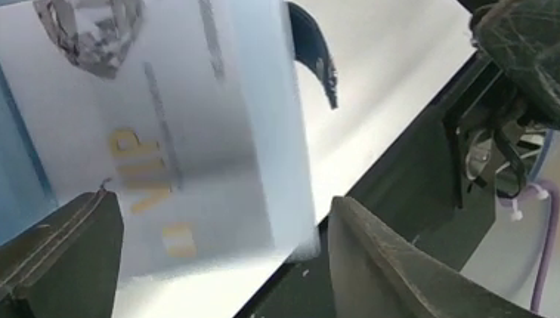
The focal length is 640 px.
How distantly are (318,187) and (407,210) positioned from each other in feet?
0.282

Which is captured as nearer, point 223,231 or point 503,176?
point 223,231

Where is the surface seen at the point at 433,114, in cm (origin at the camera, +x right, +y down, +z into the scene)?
(7.8, -2.3, 33.0)

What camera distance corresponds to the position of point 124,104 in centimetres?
15.2

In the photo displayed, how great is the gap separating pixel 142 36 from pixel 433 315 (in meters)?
0.093

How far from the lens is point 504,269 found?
49.3 centimetres

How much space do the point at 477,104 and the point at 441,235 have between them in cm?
8.0

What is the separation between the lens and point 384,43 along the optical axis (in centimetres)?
27.6

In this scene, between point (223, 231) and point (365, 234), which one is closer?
point (365, 234)

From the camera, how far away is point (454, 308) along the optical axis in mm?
83

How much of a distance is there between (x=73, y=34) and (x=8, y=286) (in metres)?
0.071

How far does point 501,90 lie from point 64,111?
28.2 centimetres

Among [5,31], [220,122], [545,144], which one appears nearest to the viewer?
[5,31]

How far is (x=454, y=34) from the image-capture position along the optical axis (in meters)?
0.322

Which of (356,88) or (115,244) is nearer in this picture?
(115,244)

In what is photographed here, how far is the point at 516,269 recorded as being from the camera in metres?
0.515

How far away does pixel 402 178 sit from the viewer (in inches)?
12.78

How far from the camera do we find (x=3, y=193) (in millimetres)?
151

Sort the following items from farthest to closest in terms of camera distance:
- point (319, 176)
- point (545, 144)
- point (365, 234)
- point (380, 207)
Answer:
point (545, 144), point (380, 207), point (319, 176), point (365, 234)

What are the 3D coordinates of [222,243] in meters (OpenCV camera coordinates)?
(-0.016, 0.023, 0.178)

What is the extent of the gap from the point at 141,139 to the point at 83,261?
49mm

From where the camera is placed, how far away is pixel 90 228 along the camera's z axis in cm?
11.9

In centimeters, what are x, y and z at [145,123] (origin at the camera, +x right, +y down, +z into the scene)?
(-3.3, -0.9, 15.5)
